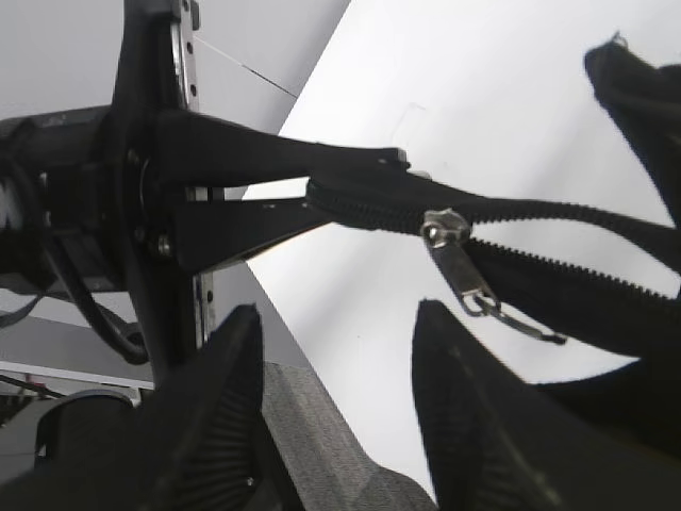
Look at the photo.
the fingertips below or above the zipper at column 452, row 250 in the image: below
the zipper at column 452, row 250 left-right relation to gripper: right
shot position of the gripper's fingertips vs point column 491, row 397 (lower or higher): higher
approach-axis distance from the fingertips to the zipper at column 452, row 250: 1.3 cm
